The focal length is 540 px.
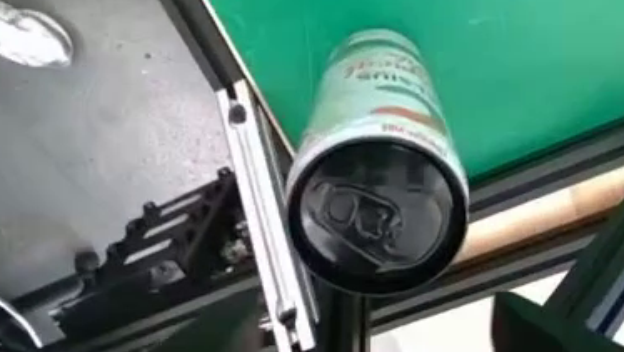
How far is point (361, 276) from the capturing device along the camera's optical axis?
14.9 cm

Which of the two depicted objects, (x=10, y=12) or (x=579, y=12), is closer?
(x=579, y=12)

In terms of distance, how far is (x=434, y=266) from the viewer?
5.71 inches

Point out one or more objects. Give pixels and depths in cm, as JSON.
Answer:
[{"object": "pale green-and-white can", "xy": [376, 202], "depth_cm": 14.3}]

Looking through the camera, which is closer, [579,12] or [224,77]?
[579,12]

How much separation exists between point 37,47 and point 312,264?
1238 millimetres

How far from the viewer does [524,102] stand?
28.0 cm

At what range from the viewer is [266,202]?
0.270 metres

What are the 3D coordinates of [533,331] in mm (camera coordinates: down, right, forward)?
(25, 36, 84)

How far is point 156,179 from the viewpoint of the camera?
1.327 meters

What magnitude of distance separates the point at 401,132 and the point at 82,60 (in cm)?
124.6

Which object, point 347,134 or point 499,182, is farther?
point 499,182

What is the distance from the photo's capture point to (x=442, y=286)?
30.9 cm

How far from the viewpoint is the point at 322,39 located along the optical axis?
280mm

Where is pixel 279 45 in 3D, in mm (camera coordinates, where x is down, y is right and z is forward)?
(-66, -16, 284)

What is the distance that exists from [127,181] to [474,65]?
119.1 cm

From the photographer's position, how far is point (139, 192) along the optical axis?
134.6cm

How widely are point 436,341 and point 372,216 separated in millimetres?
210
